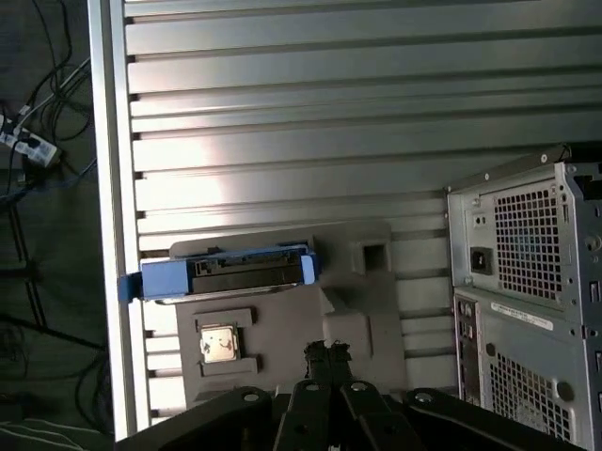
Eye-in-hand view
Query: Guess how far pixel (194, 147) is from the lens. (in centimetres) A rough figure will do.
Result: 37 cm
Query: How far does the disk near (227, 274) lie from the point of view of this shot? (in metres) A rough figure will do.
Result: 0.22 m
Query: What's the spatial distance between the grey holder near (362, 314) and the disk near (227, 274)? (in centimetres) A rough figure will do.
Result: 9 cm
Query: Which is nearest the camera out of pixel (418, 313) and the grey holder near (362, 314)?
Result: The grey holder near (362, 314)
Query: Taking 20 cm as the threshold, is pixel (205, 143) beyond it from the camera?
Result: Yes
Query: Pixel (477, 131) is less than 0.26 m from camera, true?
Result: No
